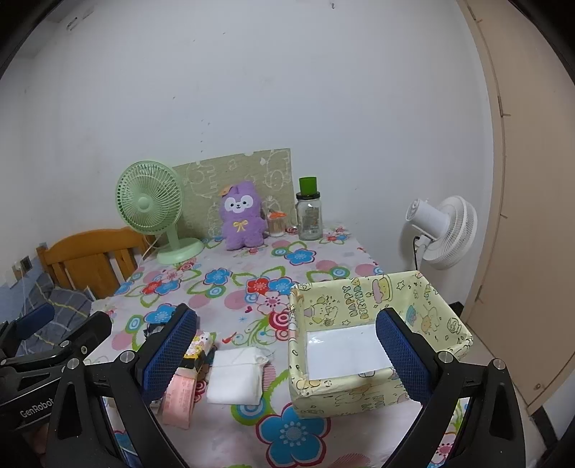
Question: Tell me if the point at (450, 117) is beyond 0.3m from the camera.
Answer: Yes

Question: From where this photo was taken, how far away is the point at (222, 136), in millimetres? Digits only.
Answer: 674

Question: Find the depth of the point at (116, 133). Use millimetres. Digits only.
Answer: 599

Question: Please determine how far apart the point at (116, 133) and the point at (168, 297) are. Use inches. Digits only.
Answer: 27.7

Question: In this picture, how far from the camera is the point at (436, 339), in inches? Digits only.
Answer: 8.7

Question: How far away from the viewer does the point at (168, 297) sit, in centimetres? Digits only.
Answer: 46.9

